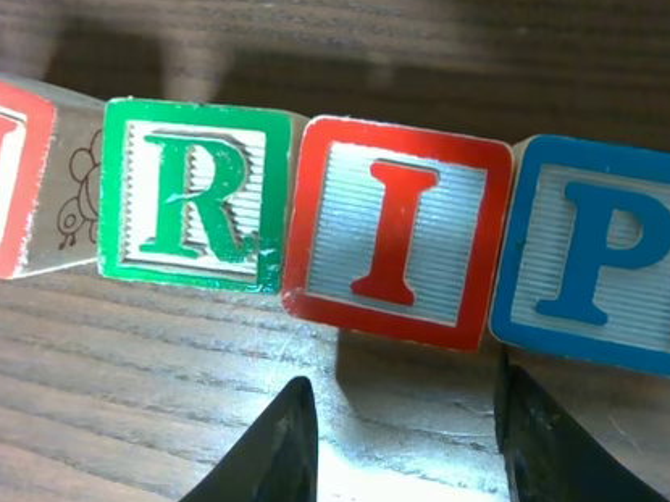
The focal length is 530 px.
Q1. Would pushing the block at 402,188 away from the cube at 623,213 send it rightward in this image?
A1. No

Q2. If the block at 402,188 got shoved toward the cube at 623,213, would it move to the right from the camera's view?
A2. Yes

